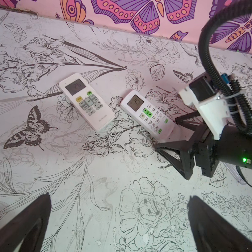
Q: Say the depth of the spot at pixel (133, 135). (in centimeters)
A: approximately 31.3 cm
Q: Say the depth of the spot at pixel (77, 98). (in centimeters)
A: approximately 29.0 cm
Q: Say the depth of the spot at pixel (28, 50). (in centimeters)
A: approximately 32.2 cm
